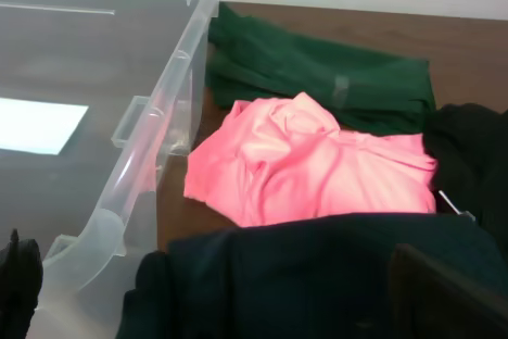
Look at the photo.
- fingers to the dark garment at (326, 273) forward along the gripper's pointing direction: 73 millimetres
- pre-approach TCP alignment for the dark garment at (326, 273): Right 61 millimetres, then down 73 millimetres
